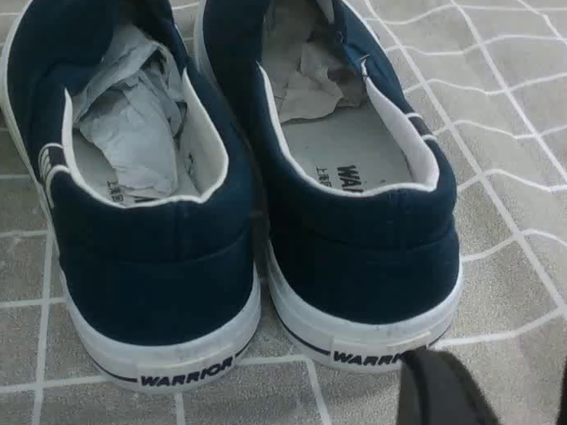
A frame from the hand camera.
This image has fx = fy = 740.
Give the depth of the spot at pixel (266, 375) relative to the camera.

The depth of the spot at pixel (266, 375) is 26.7 centimeters.

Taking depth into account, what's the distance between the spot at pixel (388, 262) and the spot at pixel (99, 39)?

The spot at pixel (388, 262) and the spot at pixel (99, 39) are 14.8 centimeters apart.

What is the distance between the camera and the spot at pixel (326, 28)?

Looking through the camera, the spot at pixel (326, 28) is about 29.9 centimeters away.

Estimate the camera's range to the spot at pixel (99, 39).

The spot at pixel (99, 39) appears at a camera distance of 29.3 centimeters.

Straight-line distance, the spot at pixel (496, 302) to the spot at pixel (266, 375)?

Measured in 3D, the distance from the spot at pixel (496, 302) to the spot at pixel (266, 375) is 9.8 centimeters.

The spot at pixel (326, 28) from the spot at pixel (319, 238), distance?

The real-world distance between the spot at pixel (326, 28) and the spot at pixel (319, 238) is approximately 10.0 centimeters.

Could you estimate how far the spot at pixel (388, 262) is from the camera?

The estimated depth of the spot at pixel (388, 262) from the camera is 23.8 centimeters.

